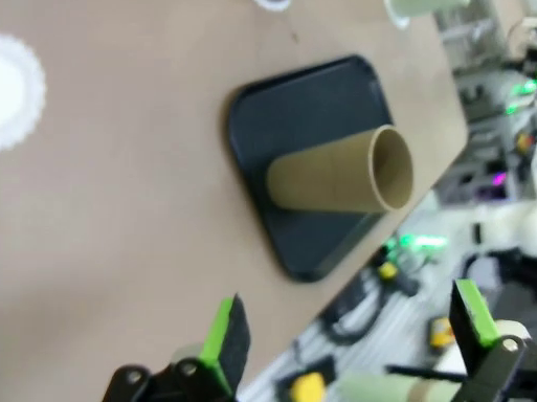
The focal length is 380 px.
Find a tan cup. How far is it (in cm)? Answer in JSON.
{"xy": [359, 172], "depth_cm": 34.5}
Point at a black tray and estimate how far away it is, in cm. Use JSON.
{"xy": [306, 108], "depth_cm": 52.1}
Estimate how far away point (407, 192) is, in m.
0.392
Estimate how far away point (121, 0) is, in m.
0.333
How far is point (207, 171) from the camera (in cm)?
39.6
